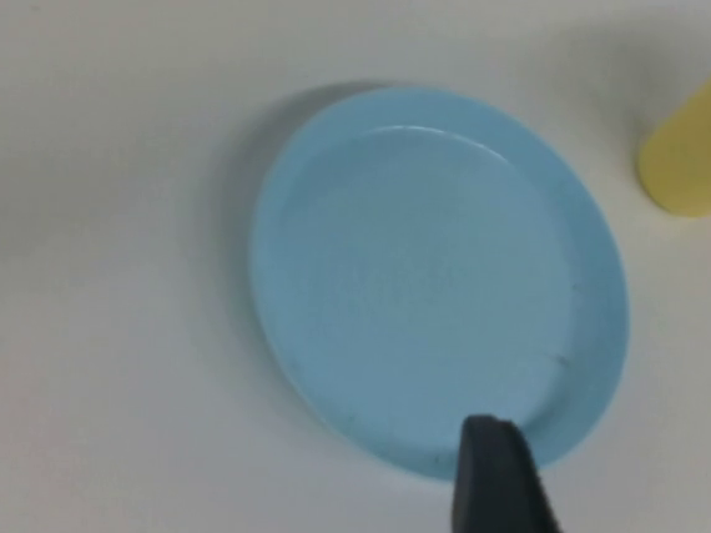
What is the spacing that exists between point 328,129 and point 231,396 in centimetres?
13.3

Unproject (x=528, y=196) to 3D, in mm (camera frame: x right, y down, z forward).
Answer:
(86, -35, 382)

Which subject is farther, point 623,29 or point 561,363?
point 623,29

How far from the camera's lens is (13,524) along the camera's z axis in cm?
24.7

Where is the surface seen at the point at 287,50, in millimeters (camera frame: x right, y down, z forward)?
(-33, -105, 373)

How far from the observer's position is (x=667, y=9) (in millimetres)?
501

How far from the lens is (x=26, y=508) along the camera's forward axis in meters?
0.25

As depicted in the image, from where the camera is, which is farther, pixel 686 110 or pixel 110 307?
pixel 686 110

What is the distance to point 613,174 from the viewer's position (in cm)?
41.9

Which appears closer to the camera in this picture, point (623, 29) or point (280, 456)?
point (280, 456)

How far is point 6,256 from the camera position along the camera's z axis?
28.1 cm

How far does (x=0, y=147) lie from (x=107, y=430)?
4.70 inches

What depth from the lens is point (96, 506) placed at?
25.8 centimetres

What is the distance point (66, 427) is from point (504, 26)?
1.043ft

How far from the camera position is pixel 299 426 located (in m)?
0.30

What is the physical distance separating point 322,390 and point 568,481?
0.12 metres

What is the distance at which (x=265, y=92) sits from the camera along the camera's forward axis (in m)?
0.36

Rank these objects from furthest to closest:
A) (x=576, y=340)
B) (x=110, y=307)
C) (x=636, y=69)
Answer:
(x=636, y=69) → (x=576, y=340) → (x=110, y=307)

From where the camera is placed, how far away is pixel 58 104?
315 millimetres

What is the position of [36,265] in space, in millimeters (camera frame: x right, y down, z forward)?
(-118, 0, 283)

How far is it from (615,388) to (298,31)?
228 millimetres

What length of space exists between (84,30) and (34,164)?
0.07 metres

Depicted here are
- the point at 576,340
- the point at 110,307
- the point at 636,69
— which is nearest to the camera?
the point at 110,307
